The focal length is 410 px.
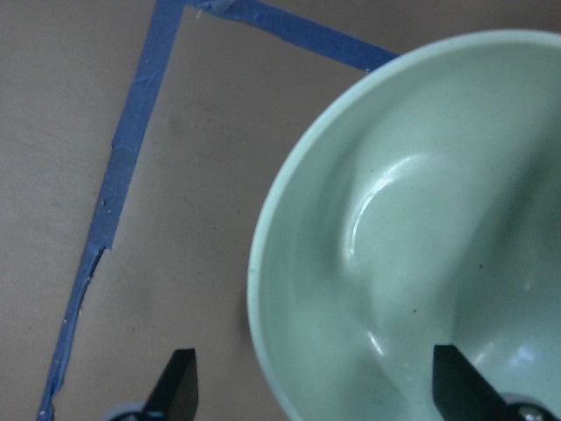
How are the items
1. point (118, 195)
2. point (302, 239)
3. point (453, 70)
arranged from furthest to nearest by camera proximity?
point (118, 195) → point (302, 239) → point (453, 70)

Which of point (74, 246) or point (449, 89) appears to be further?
point (74, 246)

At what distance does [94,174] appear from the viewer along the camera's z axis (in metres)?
0.16

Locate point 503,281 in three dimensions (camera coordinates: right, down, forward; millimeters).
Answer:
(87, 28, 160)

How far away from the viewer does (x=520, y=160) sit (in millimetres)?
145

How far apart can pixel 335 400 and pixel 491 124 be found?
0.346ft

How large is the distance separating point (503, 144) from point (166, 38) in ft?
0.41

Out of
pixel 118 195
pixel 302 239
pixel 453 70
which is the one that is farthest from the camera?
pixel 118 195

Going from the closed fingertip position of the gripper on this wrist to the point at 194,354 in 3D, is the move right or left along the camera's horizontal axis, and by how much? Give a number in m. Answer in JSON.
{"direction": "left", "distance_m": 0.042}

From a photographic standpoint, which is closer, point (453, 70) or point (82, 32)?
point (453, 70)

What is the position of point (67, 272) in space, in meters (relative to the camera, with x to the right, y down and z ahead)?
(-0.086, 0.025, 0.162)

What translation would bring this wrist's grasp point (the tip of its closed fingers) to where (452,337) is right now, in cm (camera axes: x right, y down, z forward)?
(5.7, -0.7, 0.3)

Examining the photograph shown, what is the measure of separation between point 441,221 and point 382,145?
0.135 feet

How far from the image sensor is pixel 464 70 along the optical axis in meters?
0.11

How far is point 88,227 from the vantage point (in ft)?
0.52

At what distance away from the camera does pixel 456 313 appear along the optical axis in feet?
0.54

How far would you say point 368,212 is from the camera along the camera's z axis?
15.6cm

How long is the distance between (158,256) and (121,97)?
62mm

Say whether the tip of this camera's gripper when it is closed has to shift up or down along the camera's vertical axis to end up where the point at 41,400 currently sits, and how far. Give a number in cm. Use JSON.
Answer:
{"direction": "down", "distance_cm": 2.3}

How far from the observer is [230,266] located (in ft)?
0.54

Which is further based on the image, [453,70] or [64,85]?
[64,85]

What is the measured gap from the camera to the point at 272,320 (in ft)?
0.39

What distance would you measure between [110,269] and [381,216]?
109 millimetres

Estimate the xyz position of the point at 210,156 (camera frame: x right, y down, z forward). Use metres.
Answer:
(-0.027, -0.021, 0.157)

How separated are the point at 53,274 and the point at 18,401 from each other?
6.0 cm

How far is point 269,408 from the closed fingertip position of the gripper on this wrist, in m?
0.04

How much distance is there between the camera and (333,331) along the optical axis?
15.0 centimetres
